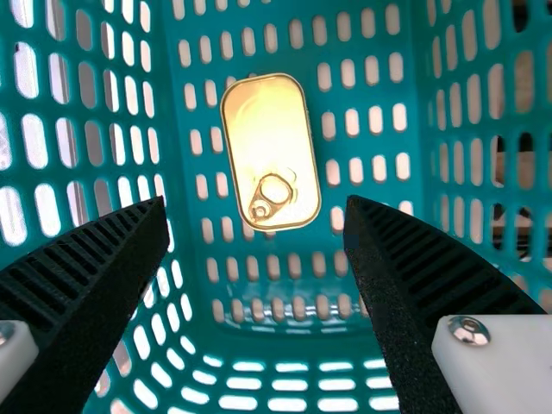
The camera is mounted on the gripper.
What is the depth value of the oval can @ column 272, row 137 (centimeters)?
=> 22.6 cm.
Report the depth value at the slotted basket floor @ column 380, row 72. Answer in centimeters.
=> 25.6 cm.
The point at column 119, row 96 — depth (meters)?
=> 0.220 m.
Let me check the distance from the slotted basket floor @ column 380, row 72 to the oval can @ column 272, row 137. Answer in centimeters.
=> 10.4 cm.
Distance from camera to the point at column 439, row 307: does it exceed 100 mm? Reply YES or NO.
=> NO.
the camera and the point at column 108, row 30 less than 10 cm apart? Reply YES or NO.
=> NO.
